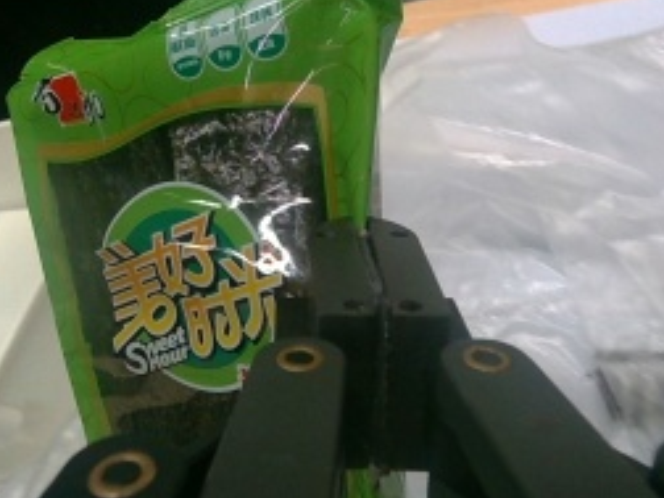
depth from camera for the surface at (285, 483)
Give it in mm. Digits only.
53

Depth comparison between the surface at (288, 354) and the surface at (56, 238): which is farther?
surface at (56, 238)

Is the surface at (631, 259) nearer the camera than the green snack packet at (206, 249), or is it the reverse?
green snack packet at (206, 249)

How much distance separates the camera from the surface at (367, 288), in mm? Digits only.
86

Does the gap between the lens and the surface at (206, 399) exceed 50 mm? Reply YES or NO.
YES.

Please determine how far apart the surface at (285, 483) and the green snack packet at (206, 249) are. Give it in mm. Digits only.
76

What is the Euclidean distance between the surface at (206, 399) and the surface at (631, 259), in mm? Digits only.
163

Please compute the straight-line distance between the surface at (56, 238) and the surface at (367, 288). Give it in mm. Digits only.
83

